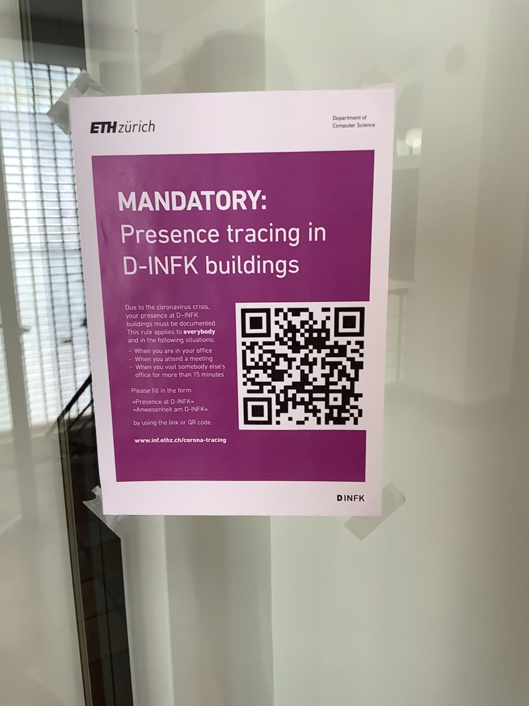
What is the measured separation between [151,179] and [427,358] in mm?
620

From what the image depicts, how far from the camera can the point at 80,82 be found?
0.81 m

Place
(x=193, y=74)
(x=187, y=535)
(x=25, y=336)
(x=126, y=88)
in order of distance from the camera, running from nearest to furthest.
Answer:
(x=126, y=88), (x=193, y=74), (x=187, y=535), (x=25, y=336)

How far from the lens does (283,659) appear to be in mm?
1195

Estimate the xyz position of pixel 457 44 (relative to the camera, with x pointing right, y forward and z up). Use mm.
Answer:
(263, 802, 408)

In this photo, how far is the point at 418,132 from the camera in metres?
0.85

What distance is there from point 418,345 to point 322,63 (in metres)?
0.46

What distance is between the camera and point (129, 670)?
1.03 meters

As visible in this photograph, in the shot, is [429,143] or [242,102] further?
[429,143]

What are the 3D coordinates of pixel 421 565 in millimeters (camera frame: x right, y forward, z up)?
(262, 978, -364)

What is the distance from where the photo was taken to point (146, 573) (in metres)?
0.96

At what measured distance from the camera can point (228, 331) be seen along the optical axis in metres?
0.41

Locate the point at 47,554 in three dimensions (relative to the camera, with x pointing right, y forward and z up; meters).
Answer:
(-0.43, 1.17, -0.41)

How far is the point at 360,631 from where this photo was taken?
3.53 ft

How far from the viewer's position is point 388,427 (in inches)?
37.4

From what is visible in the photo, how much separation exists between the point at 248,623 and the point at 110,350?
36.2 inches

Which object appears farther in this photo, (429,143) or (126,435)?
(429,143)

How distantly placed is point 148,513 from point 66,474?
1.82 ft

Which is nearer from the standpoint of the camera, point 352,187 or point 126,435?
point 352,187

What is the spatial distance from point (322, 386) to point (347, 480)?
76 mm

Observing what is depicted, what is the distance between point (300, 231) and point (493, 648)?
32.8 inches

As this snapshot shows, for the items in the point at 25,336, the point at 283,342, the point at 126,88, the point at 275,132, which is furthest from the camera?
the point at 25,336

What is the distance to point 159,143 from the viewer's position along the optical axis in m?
0.39
